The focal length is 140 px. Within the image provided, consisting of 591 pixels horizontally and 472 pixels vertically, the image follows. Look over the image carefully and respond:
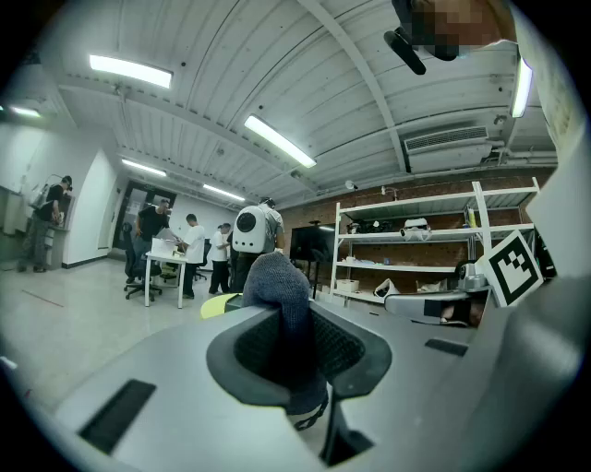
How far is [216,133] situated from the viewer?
1.853m

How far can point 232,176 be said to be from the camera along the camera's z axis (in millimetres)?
3607

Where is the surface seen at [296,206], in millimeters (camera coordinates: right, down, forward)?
(83, -823, 4307)

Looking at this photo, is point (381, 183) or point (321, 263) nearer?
point (381, 183)

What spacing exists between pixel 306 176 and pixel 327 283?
2.602 metres

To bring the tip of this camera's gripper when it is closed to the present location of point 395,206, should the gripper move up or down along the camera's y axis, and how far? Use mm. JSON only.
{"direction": "up", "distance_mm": 446}

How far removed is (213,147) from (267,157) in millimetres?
1191

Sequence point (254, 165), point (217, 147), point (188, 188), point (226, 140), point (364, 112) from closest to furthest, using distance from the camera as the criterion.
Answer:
point (364, 112), point (226, 140), point (217, 147), point (254, 165), point (188, 188)

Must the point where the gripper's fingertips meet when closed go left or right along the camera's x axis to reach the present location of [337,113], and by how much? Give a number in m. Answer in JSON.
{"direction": "right", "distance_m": 0.605}

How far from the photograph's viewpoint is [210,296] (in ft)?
8.686

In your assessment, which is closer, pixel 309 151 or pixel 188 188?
pixel 309 151

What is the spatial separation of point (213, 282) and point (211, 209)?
3.443 metres

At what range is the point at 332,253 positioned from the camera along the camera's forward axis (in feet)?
8.257

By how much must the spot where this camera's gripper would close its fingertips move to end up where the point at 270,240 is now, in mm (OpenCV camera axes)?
(-242, 13, 1238)

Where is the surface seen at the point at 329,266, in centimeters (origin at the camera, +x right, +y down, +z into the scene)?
(77.7, 74.8, 302.4)

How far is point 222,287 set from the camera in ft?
9.786

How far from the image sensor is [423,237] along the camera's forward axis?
1.359 m

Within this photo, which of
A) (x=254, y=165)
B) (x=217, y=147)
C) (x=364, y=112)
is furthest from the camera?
(x=254, y=165)

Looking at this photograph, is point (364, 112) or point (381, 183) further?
point (381, 183)

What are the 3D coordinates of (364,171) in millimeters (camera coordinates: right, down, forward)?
(1555, -1390, 2783)

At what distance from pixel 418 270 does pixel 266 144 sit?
313.0 centimetres

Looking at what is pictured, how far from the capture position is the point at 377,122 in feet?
5.113

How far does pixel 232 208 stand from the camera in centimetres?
552.3

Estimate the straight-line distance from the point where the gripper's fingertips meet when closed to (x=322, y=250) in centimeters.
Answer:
265.9

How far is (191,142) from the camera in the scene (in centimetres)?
223.4

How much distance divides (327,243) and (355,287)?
95.0 centimetres

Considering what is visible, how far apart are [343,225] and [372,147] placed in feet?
5.577
